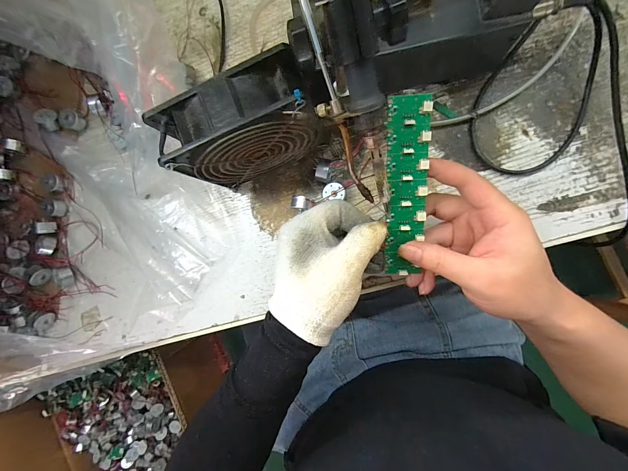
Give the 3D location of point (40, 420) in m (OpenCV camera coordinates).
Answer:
(-0.485, 0.328, 0.502)

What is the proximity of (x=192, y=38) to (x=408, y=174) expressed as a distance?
30.1 cm

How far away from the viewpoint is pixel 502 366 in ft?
1.25

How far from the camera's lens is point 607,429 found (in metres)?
0.26

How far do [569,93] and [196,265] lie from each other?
41.0 cm

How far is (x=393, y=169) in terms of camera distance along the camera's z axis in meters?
0.22

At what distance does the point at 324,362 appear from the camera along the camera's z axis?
405mm

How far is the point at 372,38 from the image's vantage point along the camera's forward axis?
0.16 metres

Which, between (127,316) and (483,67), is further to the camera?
(127,316)

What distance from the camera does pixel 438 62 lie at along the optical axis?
0.936ft

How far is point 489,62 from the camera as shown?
0.897ft

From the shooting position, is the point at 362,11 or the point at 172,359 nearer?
the point at 362,11

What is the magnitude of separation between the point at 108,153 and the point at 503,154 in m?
0.44

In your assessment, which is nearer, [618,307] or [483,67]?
[483,67]

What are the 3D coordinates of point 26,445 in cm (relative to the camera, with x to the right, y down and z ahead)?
(-48.9, 35.7, 48.1)

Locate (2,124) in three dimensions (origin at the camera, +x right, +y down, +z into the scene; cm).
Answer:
(-38.1, -13.6, 34.6)

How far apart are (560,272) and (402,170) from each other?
945 mm

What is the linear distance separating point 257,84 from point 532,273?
0.767 ft

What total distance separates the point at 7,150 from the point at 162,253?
228 mm

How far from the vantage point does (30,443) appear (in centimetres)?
48.6

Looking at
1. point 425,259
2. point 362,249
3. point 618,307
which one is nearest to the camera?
point 362,249

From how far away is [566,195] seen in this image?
10.58 inches

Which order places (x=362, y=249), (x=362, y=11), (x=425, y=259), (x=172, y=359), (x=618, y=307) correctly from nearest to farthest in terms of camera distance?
(x=362, y=11)
(x=362, y=249)
(x=425, y=259)
(x=172, y=359)
(x=618, y=307)
